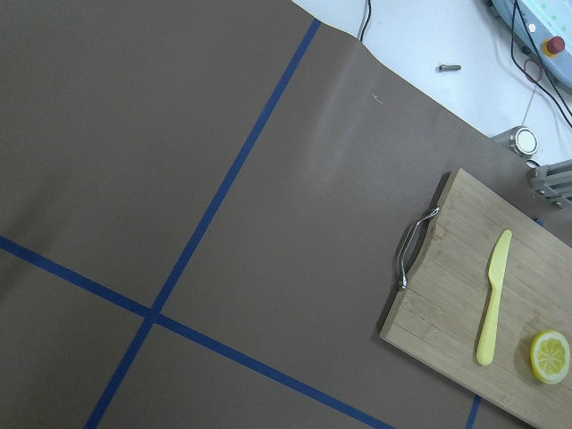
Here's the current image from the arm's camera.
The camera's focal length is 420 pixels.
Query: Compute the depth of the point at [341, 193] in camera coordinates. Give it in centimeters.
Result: 49.5 cm
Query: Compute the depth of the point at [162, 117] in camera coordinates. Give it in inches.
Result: 17.4 in
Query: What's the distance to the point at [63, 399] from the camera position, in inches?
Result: 15.0 in
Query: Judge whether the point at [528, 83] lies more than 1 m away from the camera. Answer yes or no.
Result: no
